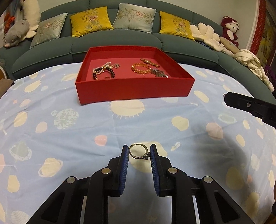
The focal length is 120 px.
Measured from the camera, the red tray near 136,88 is 8 in away.
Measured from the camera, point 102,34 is 31 in away.
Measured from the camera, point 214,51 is 40 in away.
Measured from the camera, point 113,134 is 7 in away.
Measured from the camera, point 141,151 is 6 in away.
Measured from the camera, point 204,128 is 8 in away.
